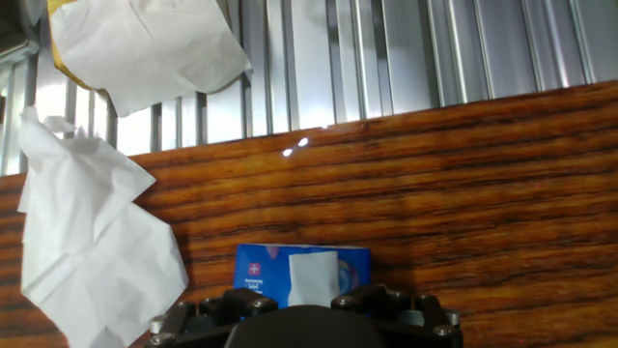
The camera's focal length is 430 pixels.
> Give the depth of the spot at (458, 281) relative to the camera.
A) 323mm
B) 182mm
A
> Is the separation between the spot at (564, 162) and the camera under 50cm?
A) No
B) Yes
B
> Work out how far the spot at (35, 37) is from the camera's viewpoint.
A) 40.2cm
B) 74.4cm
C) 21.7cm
A
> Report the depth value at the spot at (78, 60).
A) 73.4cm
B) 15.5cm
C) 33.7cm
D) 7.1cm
C
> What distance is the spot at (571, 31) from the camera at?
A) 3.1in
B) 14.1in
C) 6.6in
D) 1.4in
B
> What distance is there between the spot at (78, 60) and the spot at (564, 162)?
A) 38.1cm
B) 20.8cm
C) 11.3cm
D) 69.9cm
A
